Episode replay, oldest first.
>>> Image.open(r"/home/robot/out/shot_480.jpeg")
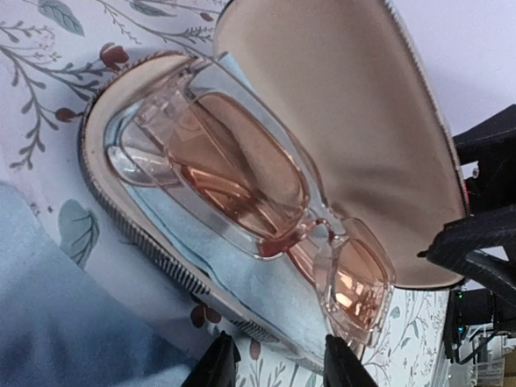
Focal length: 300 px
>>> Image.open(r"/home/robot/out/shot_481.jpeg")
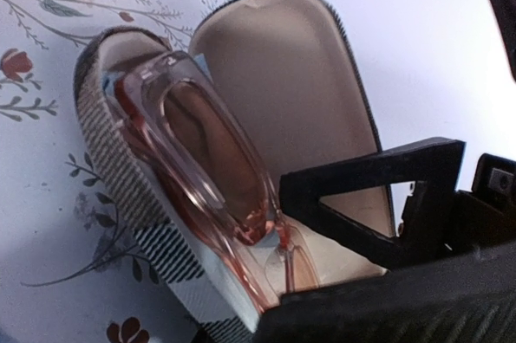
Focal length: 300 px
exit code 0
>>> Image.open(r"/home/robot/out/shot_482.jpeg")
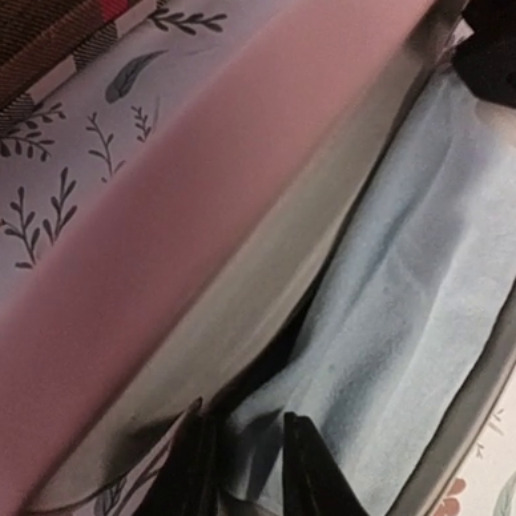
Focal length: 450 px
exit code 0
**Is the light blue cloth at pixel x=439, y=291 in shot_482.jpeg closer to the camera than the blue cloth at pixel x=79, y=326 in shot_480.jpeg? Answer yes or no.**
no

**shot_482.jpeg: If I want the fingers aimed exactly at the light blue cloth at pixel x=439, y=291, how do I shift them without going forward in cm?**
right 5.3 cm; up 1.5 cm

